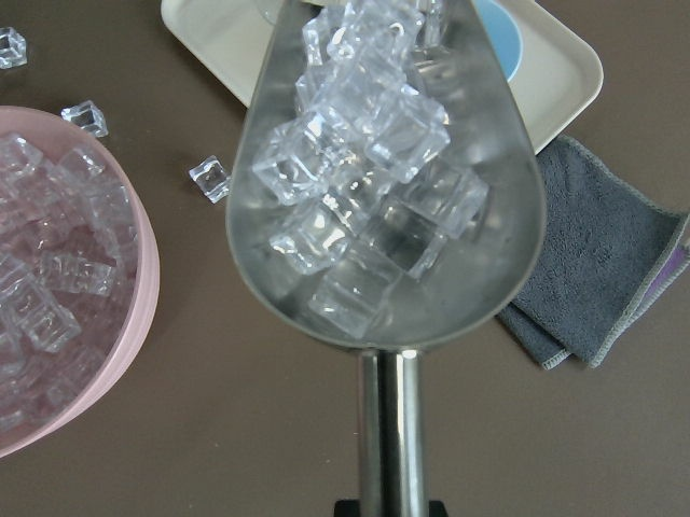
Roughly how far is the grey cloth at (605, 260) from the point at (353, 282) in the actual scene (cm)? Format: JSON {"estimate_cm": 25.9}
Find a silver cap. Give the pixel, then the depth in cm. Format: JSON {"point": null, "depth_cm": null}
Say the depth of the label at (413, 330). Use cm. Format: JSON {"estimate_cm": null}
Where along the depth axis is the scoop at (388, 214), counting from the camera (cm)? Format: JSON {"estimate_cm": 17.1}
